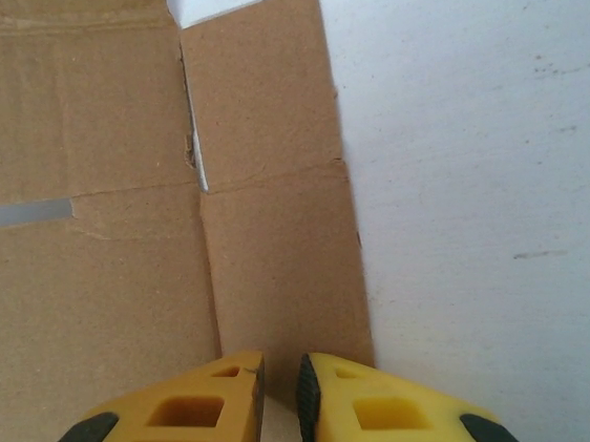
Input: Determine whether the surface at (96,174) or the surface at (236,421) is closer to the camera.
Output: The surface at (236,421).
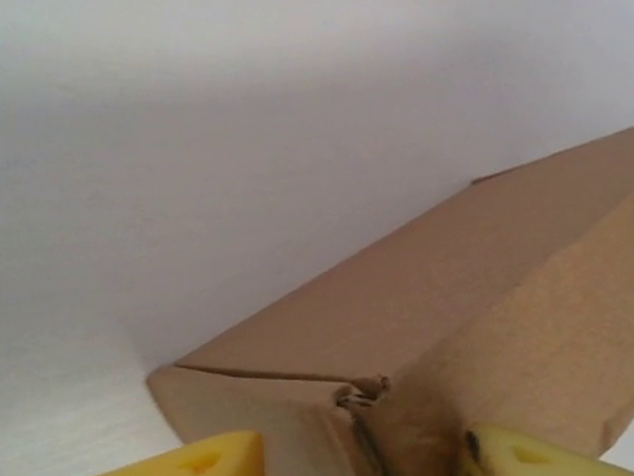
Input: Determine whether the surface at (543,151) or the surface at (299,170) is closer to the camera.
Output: The surface at (299,170).
